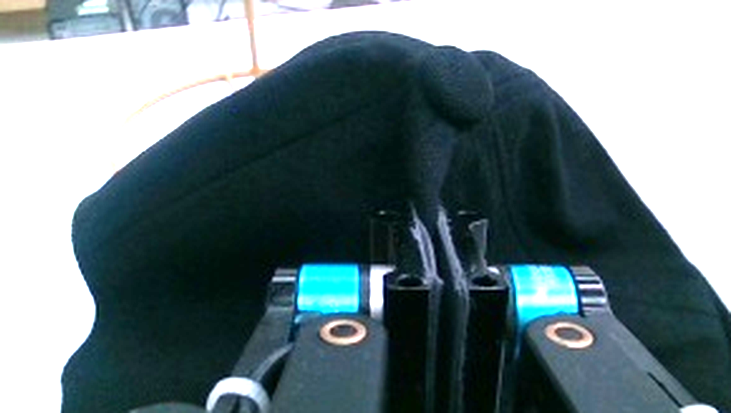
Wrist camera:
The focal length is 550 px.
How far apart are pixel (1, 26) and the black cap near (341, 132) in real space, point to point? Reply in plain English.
Pixel (1, 26) and the black cap near (341, 132) sit about 98.8 inches from each other.
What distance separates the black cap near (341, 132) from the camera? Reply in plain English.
The camera sees the black cap near (341, 132) at a depth of 5.0 inches.
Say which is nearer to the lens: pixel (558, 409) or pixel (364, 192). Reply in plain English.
Comparing pixel (558, 409) and pixel (364, 192), the smaller distance from the camera belongs to pixel (558, 409).
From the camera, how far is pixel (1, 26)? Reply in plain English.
The camera is separated from pixel (1, 26) by 83.0 inches.
